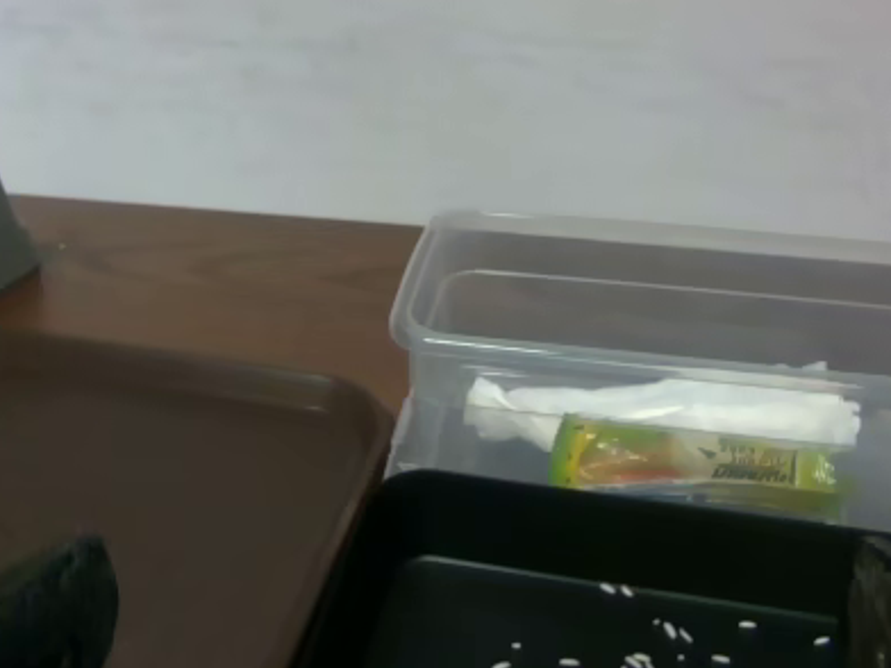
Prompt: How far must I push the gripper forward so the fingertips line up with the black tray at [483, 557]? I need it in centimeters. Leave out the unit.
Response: 17.2

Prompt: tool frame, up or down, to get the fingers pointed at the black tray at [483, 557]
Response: down

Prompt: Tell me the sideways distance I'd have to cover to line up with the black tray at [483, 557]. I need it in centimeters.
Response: right: 0.5

